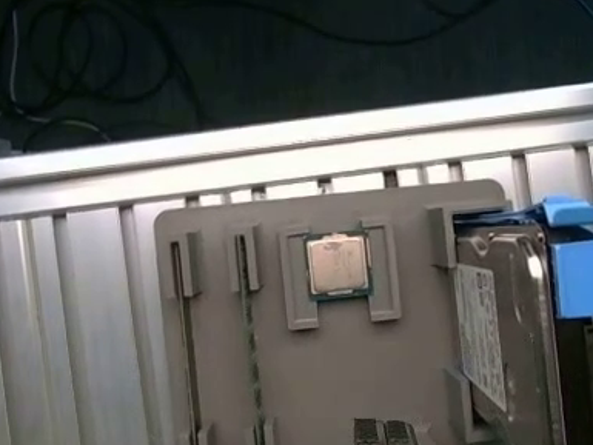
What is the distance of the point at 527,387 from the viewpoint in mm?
226

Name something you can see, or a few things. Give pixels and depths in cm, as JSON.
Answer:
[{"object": "disk", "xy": [510, 347], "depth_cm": 24.3}]

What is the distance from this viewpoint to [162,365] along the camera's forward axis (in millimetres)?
365

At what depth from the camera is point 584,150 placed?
1.188ft

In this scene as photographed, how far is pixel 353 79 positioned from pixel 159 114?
0.385 m

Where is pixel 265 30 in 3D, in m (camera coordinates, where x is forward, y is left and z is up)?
(1.198, 0.059, 0.378)

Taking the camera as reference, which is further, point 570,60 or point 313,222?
point 570,60

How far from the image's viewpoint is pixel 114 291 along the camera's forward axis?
0.367 m

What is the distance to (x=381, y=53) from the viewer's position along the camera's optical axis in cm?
119.0

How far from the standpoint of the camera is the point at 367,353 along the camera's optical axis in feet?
1.157

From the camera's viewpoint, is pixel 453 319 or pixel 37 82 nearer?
pixel 453 319

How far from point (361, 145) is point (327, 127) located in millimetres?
23

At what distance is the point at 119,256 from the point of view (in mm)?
368

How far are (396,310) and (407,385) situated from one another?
0.151 feet

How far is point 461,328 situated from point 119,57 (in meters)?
1.054

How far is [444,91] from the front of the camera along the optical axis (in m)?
1.187

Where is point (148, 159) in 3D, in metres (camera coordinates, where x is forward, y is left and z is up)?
(0.369, 0.087, 0.038)

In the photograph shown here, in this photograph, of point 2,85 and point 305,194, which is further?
point 2,85
